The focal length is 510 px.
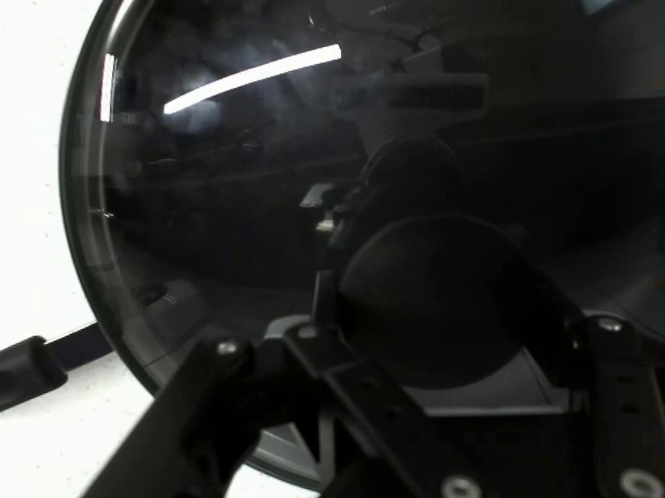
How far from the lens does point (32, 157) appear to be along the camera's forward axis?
0.259 metres

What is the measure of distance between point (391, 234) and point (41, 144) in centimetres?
20.4

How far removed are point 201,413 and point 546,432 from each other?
63mm

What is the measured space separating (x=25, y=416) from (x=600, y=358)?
35.0cm

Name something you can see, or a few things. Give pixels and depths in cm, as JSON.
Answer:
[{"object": "round black knob", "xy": [434, 298], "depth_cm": 14.7}]

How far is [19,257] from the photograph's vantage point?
282mm

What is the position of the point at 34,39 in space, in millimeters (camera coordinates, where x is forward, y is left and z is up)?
(236, 139, 98)

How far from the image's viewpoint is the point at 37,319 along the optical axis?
11.70 inches

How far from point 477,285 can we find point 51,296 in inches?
9.84

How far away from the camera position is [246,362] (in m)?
0.112

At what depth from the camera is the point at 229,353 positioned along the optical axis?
11.3 cm

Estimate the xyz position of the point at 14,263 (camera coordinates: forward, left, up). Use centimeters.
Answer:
(28.3, 17.7, -0.8)

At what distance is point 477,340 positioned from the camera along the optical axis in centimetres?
14.9

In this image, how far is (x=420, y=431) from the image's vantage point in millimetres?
81

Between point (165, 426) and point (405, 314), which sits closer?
point (165, 426)

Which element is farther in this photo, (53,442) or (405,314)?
(53,442)

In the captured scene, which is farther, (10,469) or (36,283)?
(10,469)

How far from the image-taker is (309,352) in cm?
11.1
